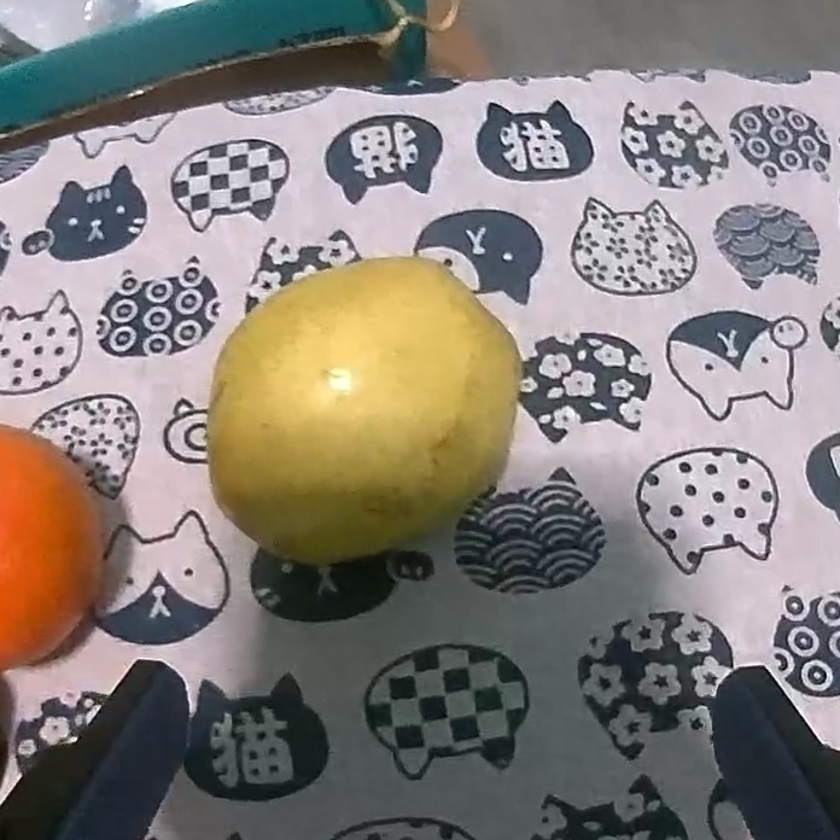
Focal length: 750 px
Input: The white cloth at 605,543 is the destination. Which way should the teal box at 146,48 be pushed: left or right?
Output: Right
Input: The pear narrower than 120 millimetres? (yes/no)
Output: Yes
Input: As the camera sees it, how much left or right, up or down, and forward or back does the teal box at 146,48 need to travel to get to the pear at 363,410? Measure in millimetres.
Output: 147 millimetres right, 220 millimetres down and 180 millimetres back
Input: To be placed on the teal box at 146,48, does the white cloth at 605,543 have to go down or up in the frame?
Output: Up
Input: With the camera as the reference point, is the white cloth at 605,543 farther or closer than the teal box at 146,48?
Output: Closer
